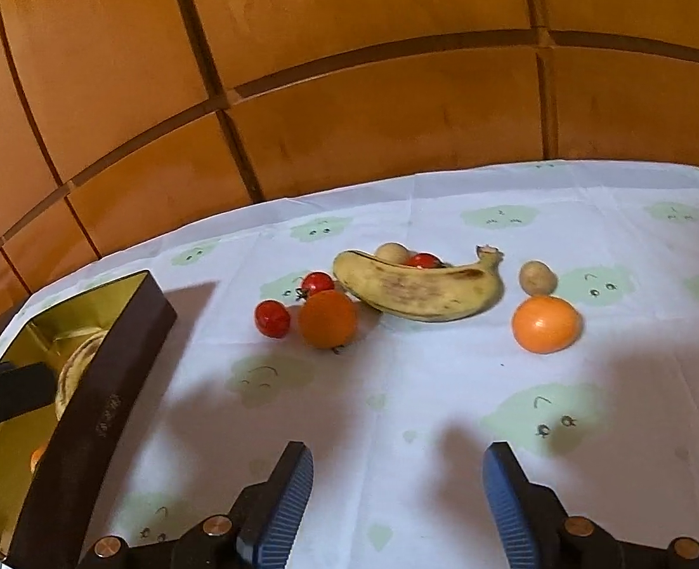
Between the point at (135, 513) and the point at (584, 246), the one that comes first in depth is the point at (135, 513).
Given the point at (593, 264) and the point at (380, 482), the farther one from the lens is the point at (593, 264).
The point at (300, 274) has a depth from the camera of 349 millimetres.
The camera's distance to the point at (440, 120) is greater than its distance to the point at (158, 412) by 164 millimetres.
